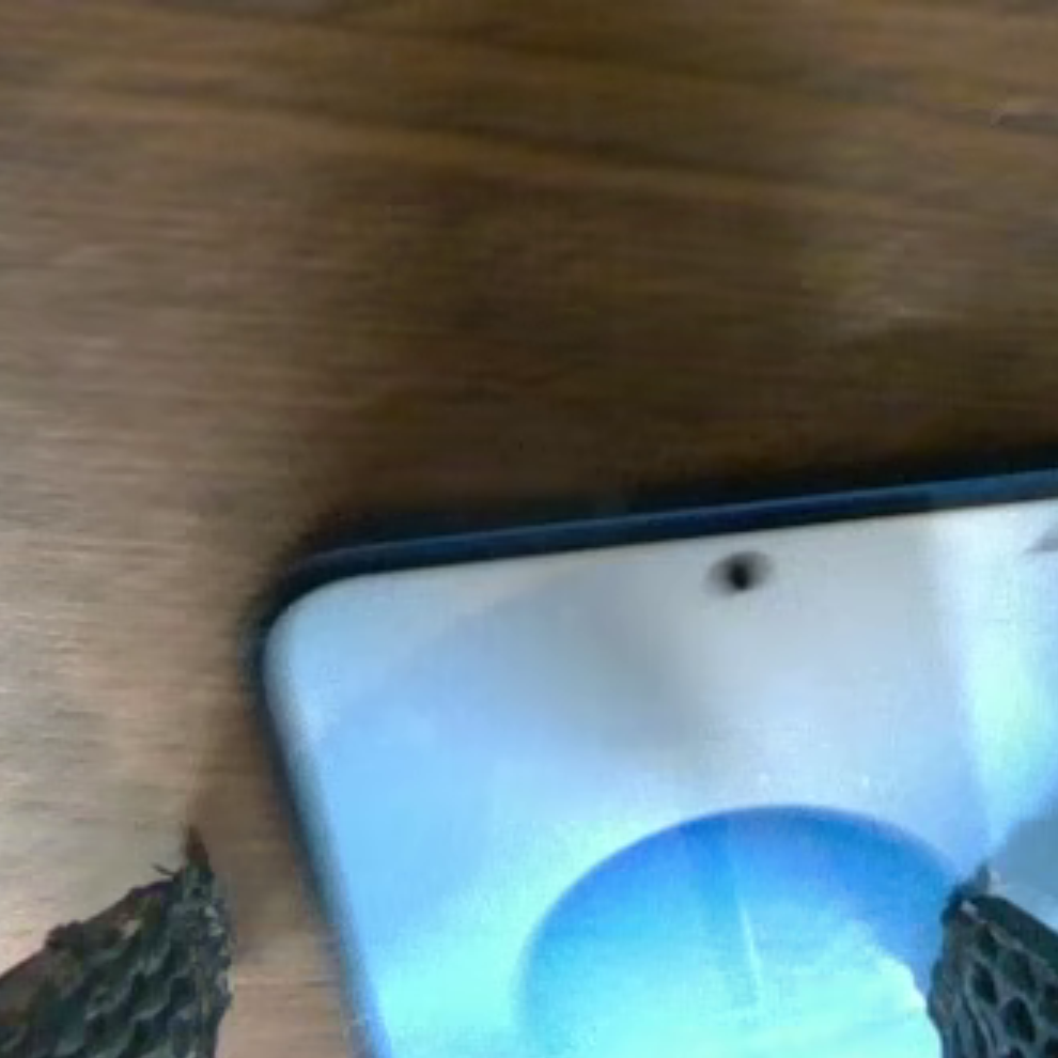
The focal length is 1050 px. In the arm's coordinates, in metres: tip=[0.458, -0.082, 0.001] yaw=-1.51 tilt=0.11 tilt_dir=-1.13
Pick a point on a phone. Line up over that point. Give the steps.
Phone: pixel (671, 732)
Where the gripper would land: (583, 902)
Gap right in the image ≈ 0.007 m
Gap up in the image ≈ 0.020 m
Image right, in the arm's axes = (cos(yaw), sin(yaw)) = (cos(-1.51), sin(-1.51)) = (0.061, -0.998)
Image up, in the arm's axes = (-sin(yaw), cos(yaw)) = (0.998, 0.061)
Move = gap right × image right + gap up × image up = 0.007 × (0.061, -0.998) + 0.020 × (0.998, 0.061) = (0.020, -0.006) m
Target = tip + move = (0.458, -0.082) + (0.020, -0.006) = (0.478, -0.088) m
Distance to move = √(0.020² + (-0.006)²) = 0.021 m
Lined up before the move (within 0.02 m)? 0.021 ≥ 0.02, so no
